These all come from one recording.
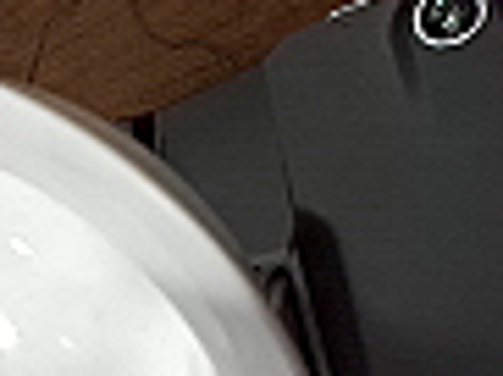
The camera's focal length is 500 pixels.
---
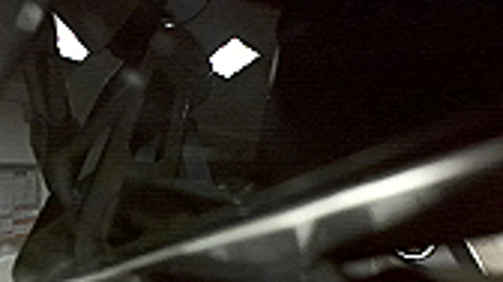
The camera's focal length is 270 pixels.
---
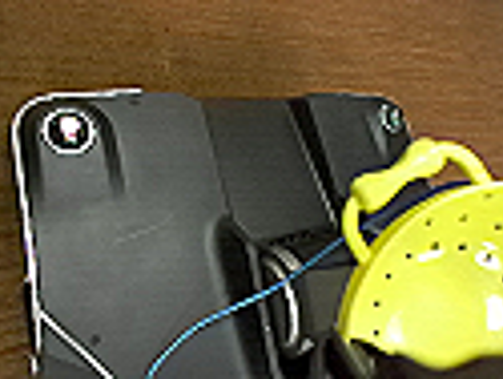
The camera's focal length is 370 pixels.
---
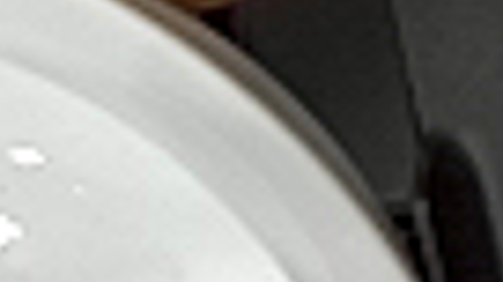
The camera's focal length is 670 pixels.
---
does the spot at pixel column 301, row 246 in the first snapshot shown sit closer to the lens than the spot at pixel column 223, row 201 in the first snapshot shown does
Yes.
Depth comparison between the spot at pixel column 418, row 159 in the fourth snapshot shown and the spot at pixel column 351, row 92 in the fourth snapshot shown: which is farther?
In terms of distance to the camera, between the spot at pixel column 418, row 159 in the fourth snapshot shown and the spot at pixel column 351, row 92 in the fourth snapshot shown the larger belongs to the spot at pixel column 351, row 92 in the fourth snapshot shown.
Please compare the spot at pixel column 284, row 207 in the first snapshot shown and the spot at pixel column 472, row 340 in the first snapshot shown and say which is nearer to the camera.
Weighing the spot at pixel column 284, row 207 in the first snapshot shown against the spot at pixel column 472, row 340 in the first snapshot shown for camera distance, the nearer is the spot at pixel column 472, row 340 in the first snapshot shown.
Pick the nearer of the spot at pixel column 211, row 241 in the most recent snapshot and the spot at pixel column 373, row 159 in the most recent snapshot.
When the spot at pixel column 211, row 241 in the most recent snapshot and the spot at pixel column 373, row 159 in the most recent snapshot are compared by distance to the camera, the closer is the spot at pixel column 211, row 241 in the most recent snapshot.
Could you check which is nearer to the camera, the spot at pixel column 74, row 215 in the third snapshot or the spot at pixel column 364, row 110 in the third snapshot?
Comparing the spot at pixel column 74, row 215 in the third snapshot with the spot at pixel column 364, row 110 in the third snapshot, the nearer to the camera is the spot at pixel column 74, row 215 in the third snapshot.
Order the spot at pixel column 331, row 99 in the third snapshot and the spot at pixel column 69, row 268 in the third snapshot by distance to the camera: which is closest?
Comparing how far the spot at pixel column 331, row 99 in the third snapshot and the spot at pixel column 69, row 268 in the third snapshot are from the camera, the nearer is the spot at pixel column 69, row 268 in the third snapshot.
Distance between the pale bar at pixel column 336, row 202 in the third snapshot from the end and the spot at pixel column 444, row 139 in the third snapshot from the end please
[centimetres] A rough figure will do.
The 3D distance between the pale bar at pixel column 336, row 202 in the third snapshot from the end and the spot at pixel column 444, row 139 in the third snapshot from the end comes to 4 cm.
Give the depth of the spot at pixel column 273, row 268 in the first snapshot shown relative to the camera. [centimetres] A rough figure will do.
The spot at pixel column 273, row 268 in the first snapshot shown lies at roughly 45 cm from the camera.
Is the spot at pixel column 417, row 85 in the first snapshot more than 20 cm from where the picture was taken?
Yes.
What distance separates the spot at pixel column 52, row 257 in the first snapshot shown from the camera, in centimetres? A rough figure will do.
The camera's distance to the spot at pixel column 52, row 257 in the first snapshot shown comes out to 13 cm.
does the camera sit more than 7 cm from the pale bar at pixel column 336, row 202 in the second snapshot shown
Yes.
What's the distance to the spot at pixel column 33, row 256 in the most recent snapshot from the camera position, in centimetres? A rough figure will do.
Seen from the camera, the spot at pixel column 33, row 256 in the most recent snapshot lies at a depth of 15 cm.
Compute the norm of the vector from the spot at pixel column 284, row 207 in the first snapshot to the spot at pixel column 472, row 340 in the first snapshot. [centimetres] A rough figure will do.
Taking depth into account, the spot at pixel column 284, row 207 in the first snapshot and the spot at pixel column 472, row 340 in the first snapshot are 20 cm apart.
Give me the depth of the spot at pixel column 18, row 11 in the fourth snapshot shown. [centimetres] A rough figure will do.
The spot at pixel column 18, row 11 in the fourth snapshot shown is at a depth of 11 cm.
